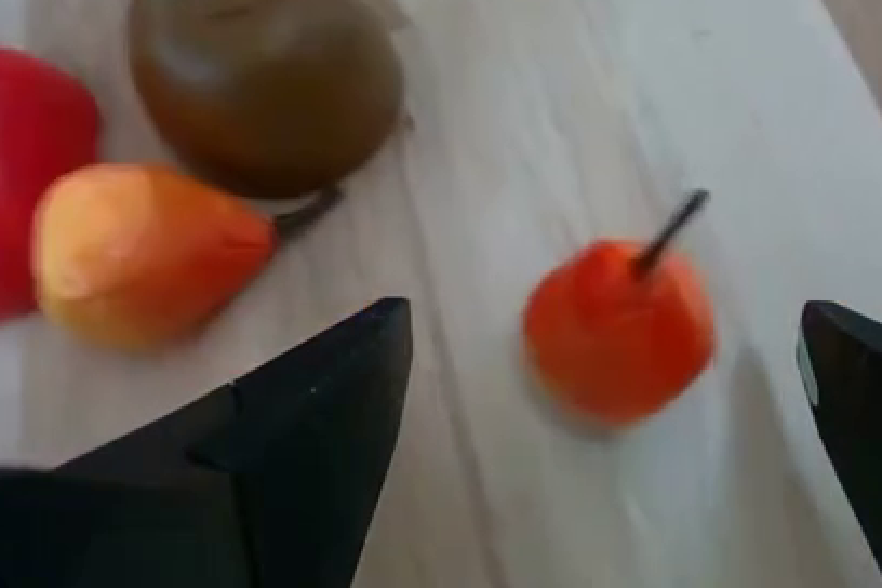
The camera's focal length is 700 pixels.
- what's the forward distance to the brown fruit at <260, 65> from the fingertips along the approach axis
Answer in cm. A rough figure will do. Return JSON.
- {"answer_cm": 3}
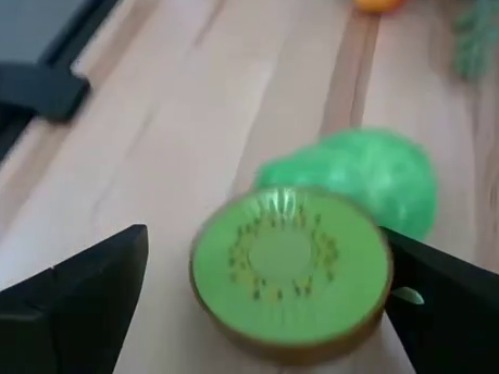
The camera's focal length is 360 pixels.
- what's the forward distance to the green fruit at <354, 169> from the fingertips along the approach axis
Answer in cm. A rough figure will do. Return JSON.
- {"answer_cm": 1}
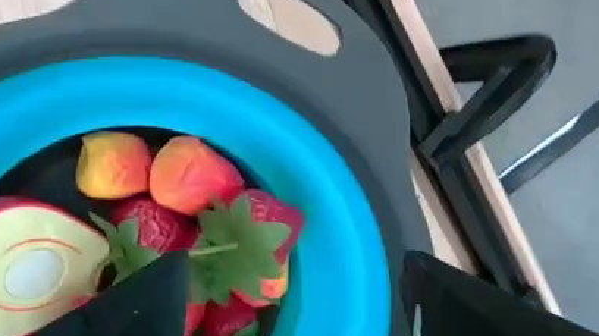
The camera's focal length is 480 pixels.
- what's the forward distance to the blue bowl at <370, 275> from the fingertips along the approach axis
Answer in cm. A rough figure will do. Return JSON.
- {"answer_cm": 6}
